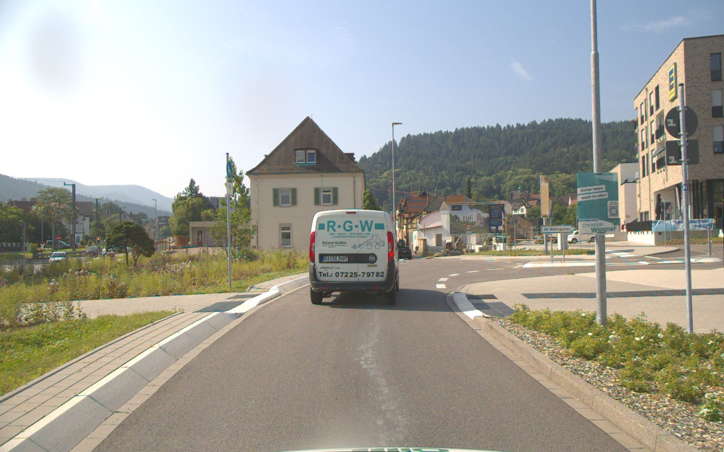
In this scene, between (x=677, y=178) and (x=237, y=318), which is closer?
(x=237, y=318)

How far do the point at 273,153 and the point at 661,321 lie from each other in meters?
57.3

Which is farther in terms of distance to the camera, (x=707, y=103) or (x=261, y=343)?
(x=707, y=103)

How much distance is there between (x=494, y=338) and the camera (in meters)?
8.48

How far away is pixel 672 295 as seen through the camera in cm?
1222

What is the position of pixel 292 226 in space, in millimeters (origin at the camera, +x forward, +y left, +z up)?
(62192, 7682, -407)

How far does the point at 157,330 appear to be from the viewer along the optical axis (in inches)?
319

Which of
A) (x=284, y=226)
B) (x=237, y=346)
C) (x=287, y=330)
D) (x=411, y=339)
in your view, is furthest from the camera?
(x=284, y=226)

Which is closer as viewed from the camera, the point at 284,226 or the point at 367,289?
the point at 367,289

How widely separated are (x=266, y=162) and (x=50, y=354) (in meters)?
56.9

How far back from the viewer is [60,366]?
6117 millimetres

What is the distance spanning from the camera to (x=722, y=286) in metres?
13.2

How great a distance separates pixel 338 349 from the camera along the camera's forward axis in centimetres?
760

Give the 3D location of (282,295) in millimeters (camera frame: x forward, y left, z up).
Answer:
(14216, 1990, -1622)

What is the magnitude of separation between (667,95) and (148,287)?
59691 millimetres

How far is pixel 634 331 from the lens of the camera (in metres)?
7.58

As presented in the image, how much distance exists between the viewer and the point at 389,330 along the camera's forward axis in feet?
30.1

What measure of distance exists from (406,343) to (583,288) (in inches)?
289

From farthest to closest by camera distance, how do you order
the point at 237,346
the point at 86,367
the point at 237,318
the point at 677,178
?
the point at 677,178 > the point at 237,318 > the point at 237,346 > the point at 86,367

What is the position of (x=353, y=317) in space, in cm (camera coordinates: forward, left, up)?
(1035, 25, -154)

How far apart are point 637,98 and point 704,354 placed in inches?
3033

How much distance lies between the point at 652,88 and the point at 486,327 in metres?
67.3

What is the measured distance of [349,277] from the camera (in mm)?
11626
